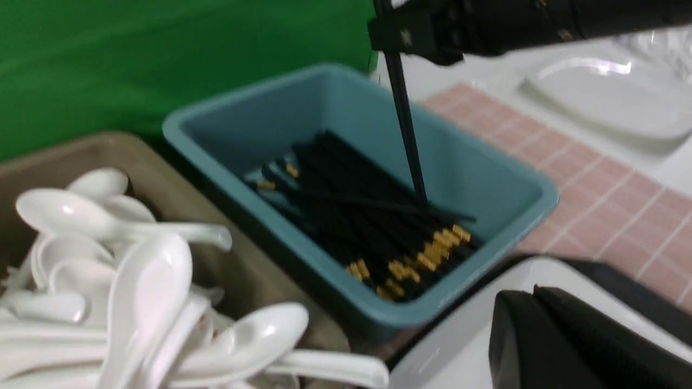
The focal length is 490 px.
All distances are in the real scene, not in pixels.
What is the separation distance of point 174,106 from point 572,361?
0.42 metres

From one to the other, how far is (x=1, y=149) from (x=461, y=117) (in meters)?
0.49

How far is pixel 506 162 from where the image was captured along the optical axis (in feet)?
1.46

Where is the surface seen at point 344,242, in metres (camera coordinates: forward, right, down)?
(0.442, -0.004, 0.038)

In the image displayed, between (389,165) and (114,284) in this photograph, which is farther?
(389,165)

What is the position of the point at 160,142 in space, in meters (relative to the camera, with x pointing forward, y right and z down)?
(0.453, -0.173, -0.053)

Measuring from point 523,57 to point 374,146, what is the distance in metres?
0.36

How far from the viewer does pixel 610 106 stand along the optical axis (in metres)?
0.66

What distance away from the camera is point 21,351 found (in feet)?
0.78

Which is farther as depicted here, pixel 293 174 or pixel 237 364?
pixel 293 174

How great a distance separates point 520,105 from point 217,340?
53.4cm

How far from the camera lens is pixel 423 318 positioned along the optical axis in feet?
1.02

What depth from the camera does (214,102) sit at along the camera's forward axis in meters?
0.45

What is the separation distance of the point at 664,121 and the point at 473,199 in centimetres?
35.4

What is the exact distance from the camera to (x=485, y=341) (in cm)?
38.9

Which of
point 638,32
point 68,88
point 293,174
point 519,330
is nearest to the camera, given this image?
point 519,330

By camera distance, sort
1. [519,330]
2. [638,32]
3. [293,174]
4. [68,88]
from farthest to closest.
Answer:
[293,174]
[68,88]
[638,32]
[519,330]

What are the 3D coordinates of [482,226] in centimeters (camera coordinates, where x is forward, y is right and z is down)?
(46.6, 12.8, 2.5)

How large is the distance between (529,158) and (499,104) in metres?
0.12

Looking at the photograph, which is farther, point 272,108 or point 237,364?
point 272,108

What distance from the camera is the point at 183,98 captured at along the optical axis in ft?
1.47

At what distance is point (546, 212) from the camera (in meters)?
0.39

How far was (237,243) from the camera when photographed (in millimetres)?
327
